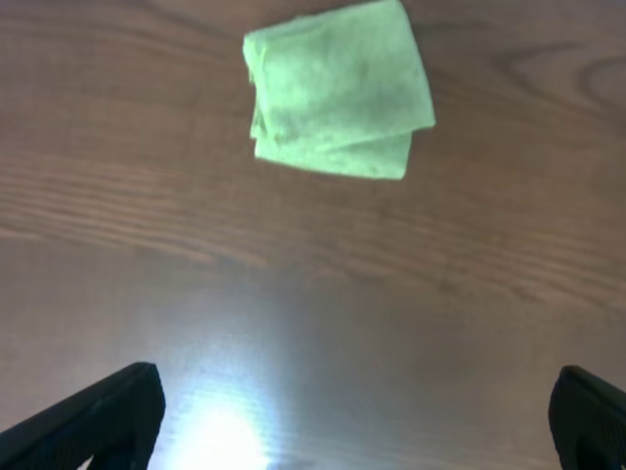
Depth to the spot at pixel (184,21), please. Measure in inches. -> 17.2
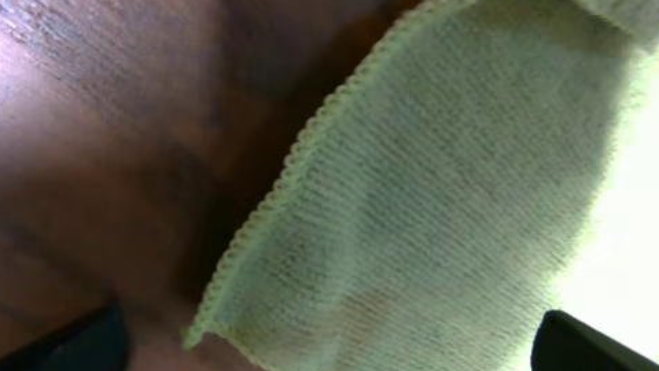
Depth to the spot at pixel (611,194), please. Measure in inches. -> 5.5
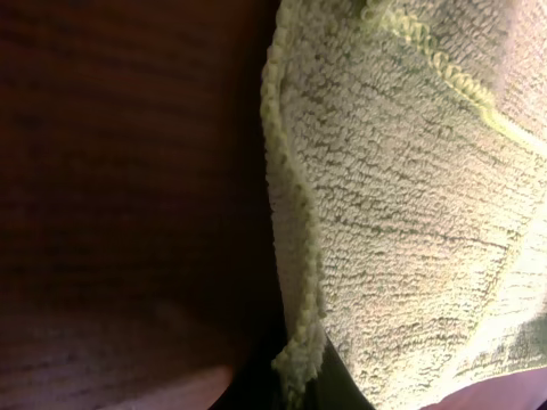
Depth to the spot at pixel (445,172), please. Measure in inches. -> 4.4
